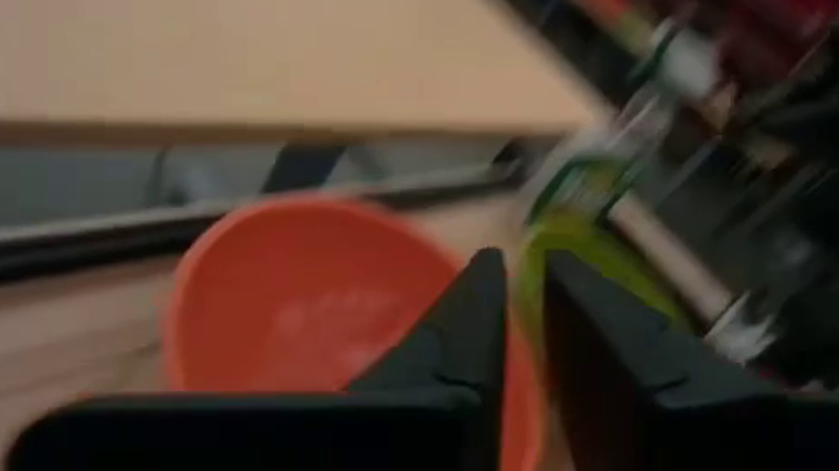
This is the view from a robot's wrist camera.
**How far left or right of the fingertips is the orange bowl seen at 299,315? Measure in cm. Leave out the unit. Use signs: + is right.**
-12.3

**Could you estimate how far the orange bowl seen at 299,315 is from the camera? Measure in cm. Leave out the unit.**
36.0

